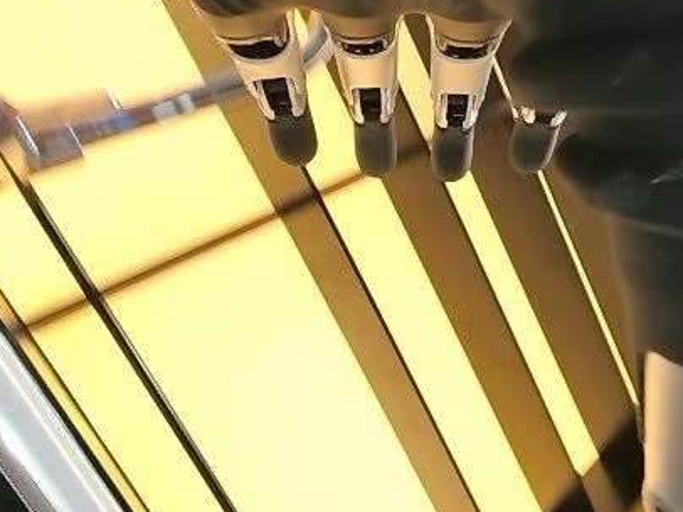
Pixel (633, 261) sits 2.6in from the camera.
Checking pixel (239, 34) against pixel (638, 371), the farther from the camera turns out to be pixel (239, 34).
From the camera, pixel (443, 135) is more distant than pixel (248, 26) by 2.7in.
The distance separating pixel (638, 371) and pixel (443, 135) is roughly 4.5in.
When pixel (648, 251) and pixel (350, 10) are compared by distance to the camera, the closer is pixel (648, 251).
A straight line from pixel (239, 34) to pixel (633, 261) would be 3.4in long.
A string stretched from pixel (248, 26) to pixel (648, 251) would measure 3.2in.
